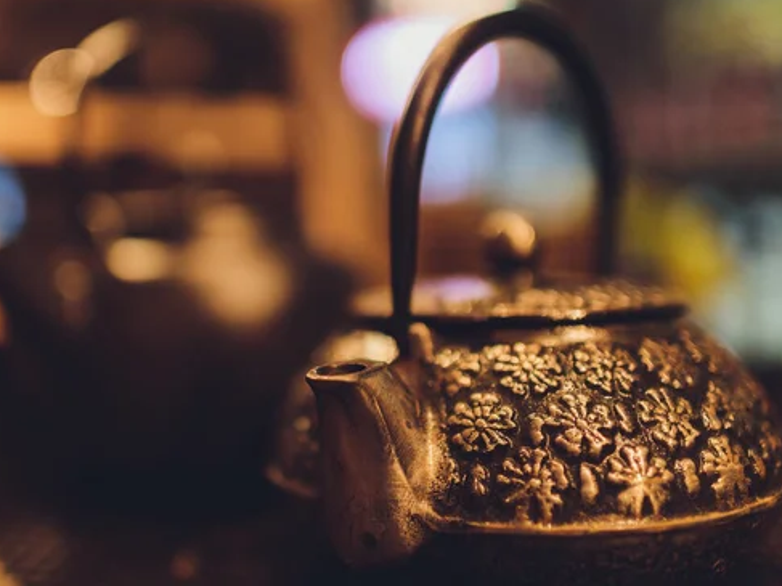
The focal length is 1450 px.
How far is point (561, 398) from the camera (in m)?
0.50
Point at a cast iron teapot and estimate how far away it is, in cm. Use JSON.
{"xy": [530, 392], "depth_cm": 50.4}
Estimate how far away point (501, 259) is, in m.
0.59
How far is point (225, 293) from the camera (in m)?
0.77
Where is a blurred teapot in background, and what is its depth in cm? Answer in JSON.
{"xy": [156, 321], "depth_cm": 74.0}
